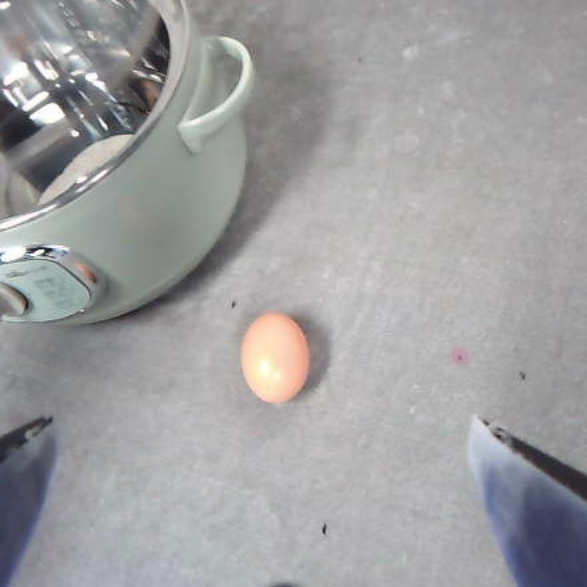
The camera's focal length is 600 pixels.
Prompt: Compared to 10 cm, is the egg wider?
Response: no

Prompt: Can you tell me whether the lifted lid or the pot is closer to the camera?
Response: pot

